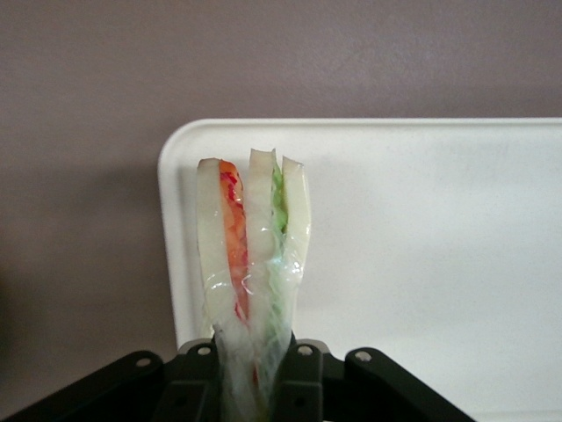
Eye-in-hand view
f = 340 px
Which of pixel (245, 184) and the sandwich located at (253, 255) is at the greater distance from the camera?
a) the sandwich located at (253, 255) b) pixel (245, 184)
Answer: b
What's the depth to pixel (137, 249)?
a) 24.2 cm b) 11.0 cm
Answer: a
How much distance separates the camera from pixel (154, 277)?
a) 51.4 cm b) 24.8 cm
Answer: b
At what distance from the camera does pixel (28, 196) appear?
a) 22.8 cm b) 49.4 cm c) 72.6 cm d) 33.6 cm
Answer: a
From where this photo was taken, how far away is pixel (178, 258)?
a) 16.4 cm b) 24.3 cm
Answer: b
